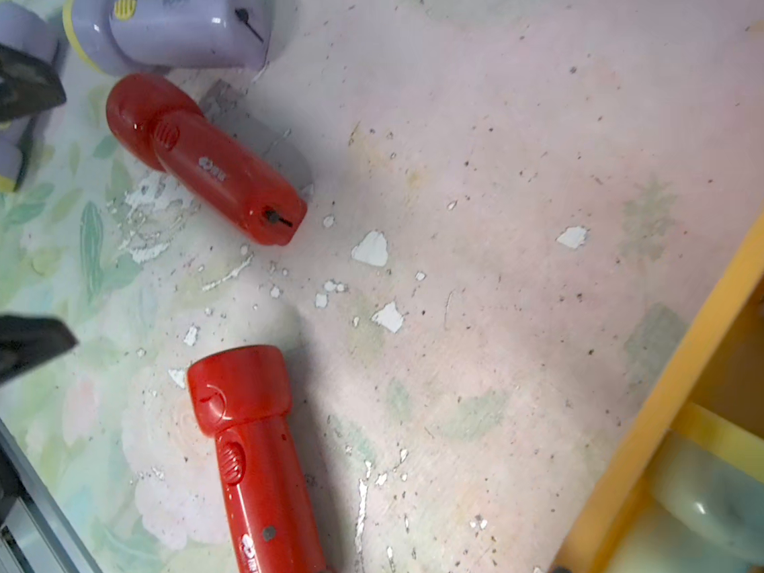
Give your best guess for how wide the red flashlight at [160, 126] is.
Width-wise, the red flashlight at [160, 126] comes in at 1.3 inches.
